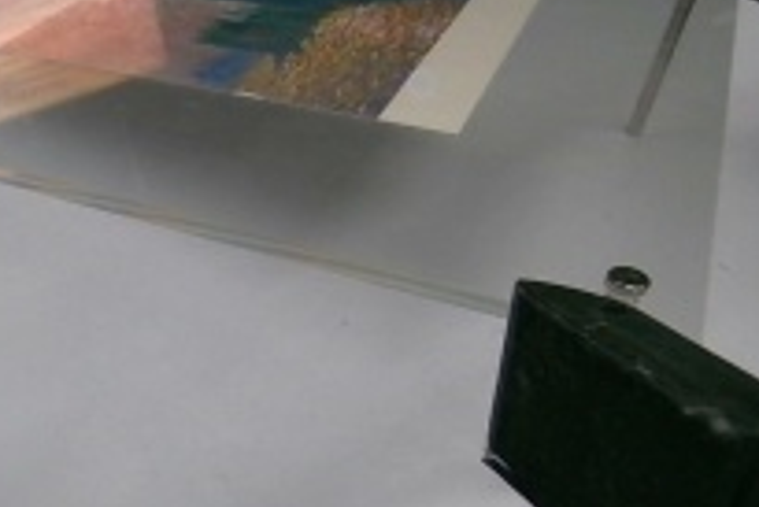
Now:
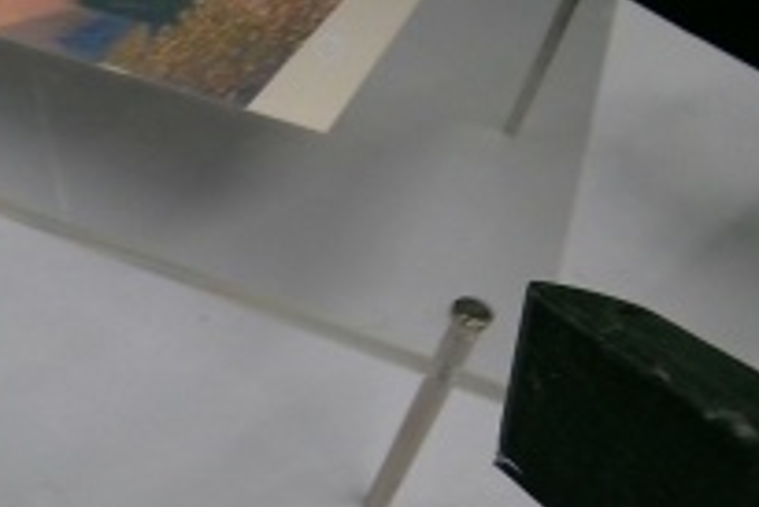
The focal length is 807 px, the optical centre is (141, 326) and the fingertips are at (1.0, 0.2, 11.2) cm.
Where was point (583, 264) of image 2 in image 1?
[730, 252]
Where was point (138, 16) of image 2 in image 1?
[263, 48]
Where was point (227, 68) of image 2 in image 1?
[354, 85]
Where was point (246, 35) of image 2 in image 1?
[367, 55]
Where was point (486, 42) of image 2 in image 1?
[603, 46]
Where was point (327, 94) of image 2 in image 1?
[454, 100]
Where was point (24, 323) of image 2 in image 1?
[177, 332]
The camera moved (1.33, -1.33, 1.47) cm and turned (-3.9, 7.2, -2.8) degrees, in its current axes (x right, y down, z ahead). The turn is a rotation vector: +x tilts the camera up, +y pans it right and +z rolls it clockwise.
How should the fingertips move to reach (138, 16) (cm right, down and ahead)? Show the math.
In image 1: (263, 48)
Lens distortion: small
With the camera's turn undone = (263, 48) rotated by (3.9, -7.2, 2.8) degrees = (177, -7)
Shift in x = 177 - 138 = 39 px
Pixels from centre = 177 - 141 = 36 px
Depth = (focal length × move right - pixels from centre × move ahead) / shift = (807 × 1.33 - 36 × 1.47) / 39 = (1073.31 - 52.92) / 39 = 1020.39 / 39 = 26.2 cm
Right of the camera = (x - centre x) × depth / focal length = (138 - 141) × 26.2 / 807 = -0.1 cm
Down from the camera = (y - centre y) × depth / focal length = (16 - 326) × 26.2 / 807 = -10.1 cm
From the fingertips = (right, down, depth) - fingertips = (-0.1, -10.1, 26.2) - (1.0, 0.2, 11.2) = (-1.1, -10.3, 15.0) cm
Between the fingers? no
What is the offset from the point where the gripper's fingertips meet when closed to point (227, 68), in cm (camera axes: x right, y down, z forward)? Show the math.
In image 1: (354, 85)
Lens distortion: small
With the camera's turn undone = (354, 85) rotated by (3.9, -7.2, 2.8) degrees = (265, 39)
Shift in x = 265 - 227 = 38 px
Pixels from centre = 265 - 141 = 124 px
Depth = (focal length × move right - pixels from centre × move ahead) / shift = (807 × 1.33 - 124 × 1.47) / 38 = (1073.31 - 182.28) / 38 = 891.03 / 38 = 23.4 cm
Right of the camera = (x - centre x) × depth / focal length = (227 - 141) × 23.4 / 807 = 2.5 cm
Down from the camera = (y - centre y) × depth / focal length = (68 - 326) × 23.4 / 807 = -7.5 cm
From the fingertips = (right, down, depth) - fingertips = (2.5, -7.5, 23.4) - (1.0, 0.2, 11.2) = (1.5, -7.7, 12.2) cm
Between the fingers? no
